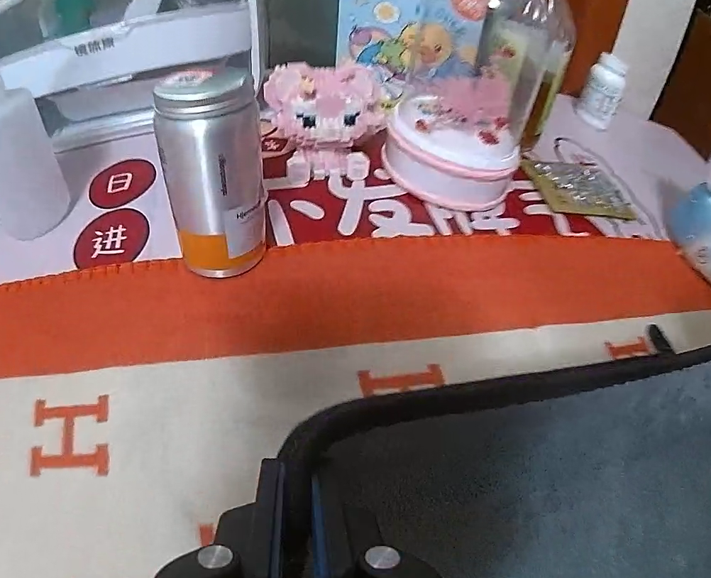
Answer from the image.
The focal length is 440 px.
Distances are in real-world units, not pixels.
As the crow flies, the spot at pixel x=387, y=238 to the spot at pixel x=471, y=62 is 16.6 centimetres.
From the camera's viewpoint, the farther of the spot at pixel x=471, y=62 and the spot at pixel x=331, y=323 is the spot at pixel x=471, y=62.
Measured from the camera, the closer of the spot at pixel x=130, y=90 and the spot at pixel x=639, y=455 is the spot at pixel x=639, y=455.
